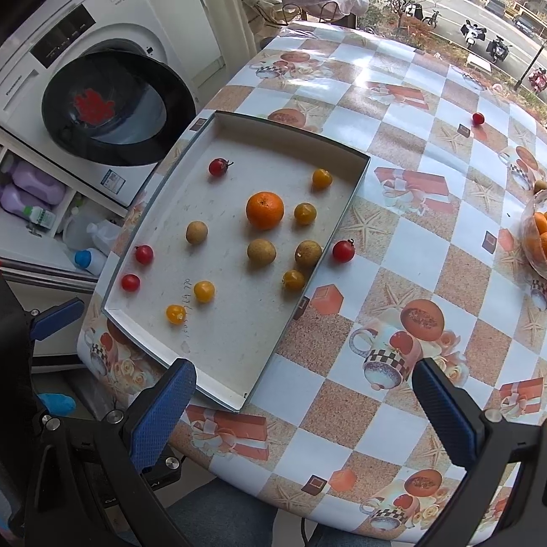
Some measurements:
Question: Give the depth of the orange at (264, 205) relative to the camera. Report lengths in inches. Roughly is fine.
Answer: about 9 in

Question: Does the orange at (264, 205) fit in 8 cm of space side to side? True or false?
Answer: true

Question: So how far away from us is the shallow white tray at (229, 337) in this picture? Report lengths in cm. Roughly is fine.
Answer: about 26 cm

